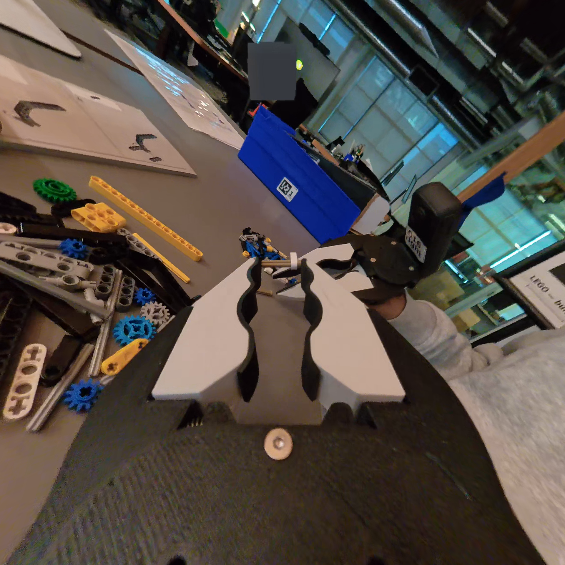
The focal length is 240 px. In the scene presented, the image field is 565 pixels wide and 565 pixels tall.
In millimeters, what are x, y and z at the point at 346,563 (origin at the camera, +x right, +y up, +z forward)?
(10, -43, 37)

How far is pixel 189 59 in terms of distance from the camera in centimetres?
410.2

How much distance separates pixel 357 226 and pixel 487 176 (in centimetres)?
262.4

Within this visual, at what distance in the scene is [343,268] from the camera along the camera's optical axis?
281 millimetres

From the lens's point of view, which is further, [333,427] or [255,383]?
[255,383]

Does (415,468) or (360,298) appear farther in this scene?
(360,298)

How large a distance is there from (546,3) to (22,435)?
4662mm

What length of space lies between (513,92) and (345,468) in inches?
201.04

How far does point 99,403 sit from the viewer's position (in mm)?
61

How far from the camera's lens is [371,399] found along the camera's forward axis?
63 mm

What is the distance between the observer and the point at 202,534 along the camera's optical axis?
0.039 meters

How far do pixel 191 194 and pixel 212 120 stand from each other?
14.86 inches

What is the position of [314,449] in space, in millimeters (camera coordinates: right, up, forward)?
(7, -35, 49)

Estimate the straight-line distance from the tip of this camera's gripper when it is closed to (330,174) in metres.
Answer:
0.406

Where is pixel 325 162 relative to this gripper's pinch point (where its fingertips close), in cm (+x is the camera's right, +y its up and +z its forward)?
(8.7, 22.9, 32.8)

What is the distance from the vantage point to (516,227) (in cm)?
460.2

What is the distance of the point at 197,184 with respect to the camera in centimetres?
31.3

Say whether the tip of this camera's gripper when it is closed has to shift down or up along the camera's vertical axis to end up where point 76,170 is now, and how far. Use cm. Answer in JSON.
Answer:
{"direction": "up", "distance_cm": 7.8}

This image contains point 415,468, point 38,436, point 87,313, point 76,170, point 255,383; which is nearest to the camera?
point 415,468

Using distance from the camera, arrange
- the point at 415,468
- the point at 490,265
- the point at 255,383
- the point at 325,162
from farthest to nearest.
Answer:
the point at 490,265 → the point at 325,162 → the point at 255,383 → the point at 415,468

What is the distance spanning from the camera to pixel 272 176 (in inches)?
19.04

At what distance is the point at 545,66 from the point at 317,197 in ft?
13.856

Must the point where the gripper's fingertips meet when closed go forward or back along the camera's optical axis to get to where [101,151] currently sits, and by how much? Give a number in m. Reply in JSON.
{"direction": "forward", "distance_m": 0.070}

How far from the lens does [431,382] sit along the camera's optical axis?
0.219 feet

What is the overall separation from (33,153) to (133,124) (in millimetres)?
150

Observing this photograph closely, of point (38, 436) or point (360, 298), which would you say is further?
point (360, 298)

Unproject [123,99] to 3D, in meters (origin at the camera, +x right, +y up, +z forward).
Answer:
(-0.219, 0.252, 0.326)
